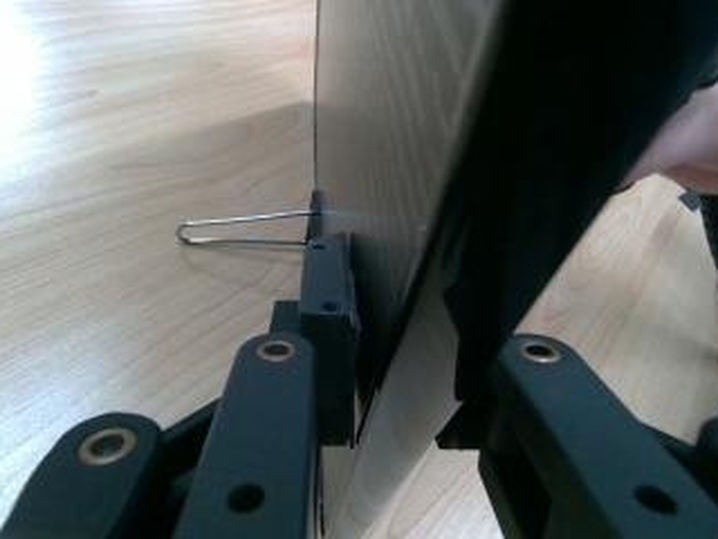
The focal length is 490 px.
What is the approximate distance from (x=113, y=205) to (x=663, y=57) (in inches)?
9.86

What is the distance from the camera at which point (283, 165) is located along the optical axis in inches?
12.23

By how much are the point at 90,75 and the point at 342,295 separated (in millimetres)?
282

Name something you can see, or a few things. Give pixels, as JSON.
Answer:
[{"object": "thin wire stand", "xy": [245, 227]}]

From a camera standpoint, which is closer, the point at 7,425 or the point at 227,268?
the point at 7,425

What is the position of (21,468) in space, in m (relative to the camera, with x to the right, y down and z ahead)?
(-0.119, 0.070, 0.163)

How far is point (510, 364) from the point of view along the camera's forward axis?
74 millimetres

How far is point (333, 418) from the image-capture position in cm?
8.4

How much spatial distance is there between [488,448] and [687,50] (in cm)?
6.2

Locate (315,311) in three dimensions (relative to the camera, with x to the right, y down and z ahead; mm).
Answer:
(-8, 7, 82)

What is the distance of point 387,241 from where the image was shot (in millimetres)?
76

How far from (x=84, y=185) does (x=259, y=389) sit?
0.22m

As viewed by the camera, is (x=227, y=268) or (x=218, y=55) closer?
(x=227, y=268)

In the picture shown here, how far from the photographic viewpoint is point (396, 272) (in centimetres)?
6.9

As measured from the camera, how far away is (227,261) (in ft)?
0.82

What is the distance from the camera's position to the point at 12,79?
0.26 meters

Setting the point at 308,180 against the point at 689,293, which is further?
the point at 689,293

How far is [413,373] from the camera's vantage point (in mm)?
73
